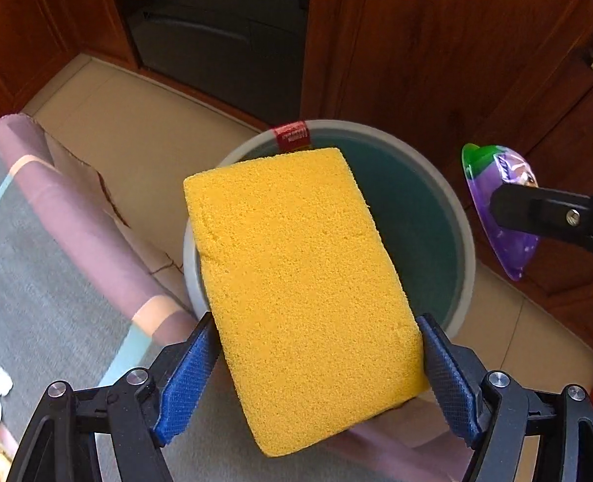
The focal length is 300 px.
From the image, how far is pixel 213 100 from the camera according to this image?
69.2 cm

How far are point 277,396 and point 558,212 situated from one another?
0.379 ft

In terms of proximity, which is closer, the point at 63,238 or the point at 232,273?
the point at 232,273

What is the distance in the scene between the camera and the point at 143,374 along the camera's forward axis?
7.2 cm

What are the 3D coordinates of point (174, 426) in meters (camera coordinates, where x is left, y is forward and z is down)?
(0.034, 0.066, 0.050)

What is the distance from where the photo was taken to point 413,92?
1.204ft

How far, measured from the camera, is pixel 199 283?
20.4 centimetres

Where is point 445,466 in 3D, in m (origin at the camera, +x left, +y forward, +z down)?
(-0.112, 0.165, 0.177)

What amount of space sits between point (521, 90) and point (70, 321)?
0.480 meters

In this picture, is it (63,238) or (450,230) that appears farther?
(450,230)

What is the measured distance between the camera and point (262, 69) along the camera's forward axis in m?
0.508

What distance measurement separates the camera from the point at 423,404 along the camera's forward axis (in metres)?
0.344

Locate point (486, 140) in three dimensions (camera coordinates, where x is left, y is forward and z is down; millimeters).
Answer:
(-268, 351, -144)

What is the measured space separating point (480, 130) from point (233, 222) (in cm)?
39.3

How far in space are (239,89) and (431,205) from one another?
52.7 centimetres

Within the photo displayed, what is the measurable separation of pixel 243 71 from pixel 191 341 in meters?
0.592

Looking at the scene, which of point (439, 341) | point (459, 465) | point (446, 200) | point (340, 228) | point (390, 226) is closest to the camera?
point (439, 341)

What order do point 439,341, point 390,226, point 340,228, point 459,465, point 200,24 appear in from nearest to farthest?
point 439,341 → point 340,228 → point 459,465 → point 390,226 → point 200,24

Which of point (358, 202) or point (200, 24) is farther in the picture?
point (200, 24)

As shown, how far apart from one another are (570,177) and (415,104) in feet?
0.846

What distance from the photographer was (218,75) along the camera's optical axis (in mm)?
595

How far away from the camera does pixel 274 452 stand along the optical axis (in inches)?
3.23

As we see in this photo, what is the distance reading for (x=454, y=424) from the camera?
0.065 meters
